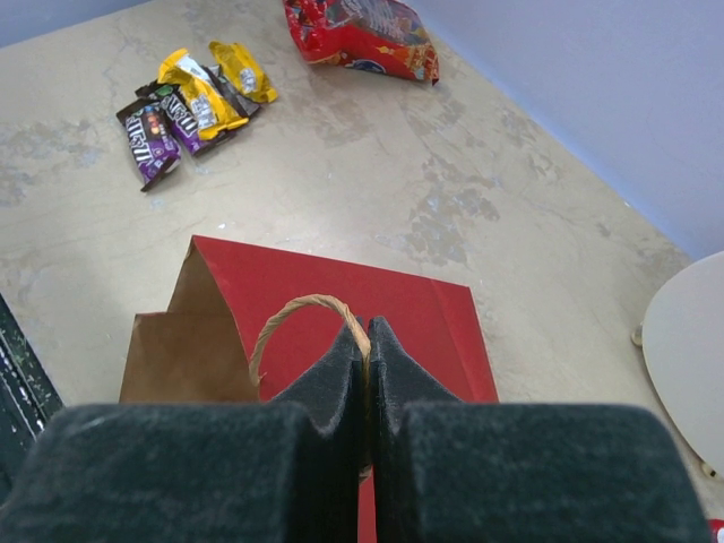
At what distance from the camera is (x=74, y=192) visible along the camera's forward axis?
1.689 ft

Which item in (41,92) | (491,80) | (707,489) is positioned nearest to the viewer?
(707,489)

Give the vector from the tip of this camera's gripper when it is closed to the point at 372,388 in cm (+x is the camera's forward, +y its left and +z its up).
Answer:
(-6.3, -0.2, -0.6)

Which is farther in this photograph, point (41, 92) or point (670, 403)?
point (41, 92)

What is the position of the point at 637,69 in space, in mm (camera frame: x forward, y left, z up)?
(546, -334, 259)

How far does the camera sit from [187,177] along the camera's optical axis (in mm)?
544

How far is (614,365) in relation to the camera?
512mm

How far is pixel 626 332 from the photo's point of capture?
0.534 m

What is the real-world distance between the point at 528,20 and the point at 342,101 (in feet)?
0.939

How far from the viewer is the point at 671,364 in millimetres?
462

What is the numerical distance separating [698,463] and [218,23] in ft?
2.797

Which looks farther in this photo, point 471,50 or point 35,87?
point 471,50

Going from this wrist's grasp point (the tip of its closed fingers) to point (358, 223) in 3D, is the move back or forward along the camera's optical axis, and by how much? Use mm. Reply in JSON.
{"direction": "forward", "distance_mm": 399}

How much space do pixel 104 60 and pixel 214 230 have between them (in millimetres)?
320

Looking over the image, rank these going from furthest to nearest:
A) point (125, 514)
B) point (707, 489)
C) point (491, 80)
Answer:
point (491, 80) > point (707, 489) > point (125, 514)

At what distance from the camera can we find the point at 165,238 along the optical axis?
505mm

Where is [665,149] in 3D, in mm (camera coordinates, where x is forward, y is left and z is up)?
(567, -383, 165)

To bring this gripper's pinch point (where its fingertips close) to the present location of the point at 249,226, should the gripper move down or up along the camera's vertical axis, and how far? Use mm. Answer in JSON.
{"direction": "up", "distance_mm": 76}

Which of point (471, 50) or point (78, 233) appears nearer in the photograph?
point (78, 233)

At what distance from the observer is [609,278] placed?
56.5 centimetres

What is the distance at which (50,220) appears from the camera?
49.6cm

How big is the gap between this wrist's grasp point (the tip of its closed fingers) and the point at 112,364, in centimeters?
39.2

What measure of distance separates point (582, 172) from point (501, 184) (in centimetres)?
13.3

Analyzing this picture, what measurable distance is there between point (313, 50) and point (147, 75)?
234 millimetres

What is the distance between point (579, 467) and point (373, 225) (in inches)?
20.67

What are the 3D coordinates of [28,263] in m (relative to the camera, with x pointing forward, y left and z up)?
(0.472, 0.367, 0.016)

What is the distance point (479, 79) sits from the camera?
0.696m
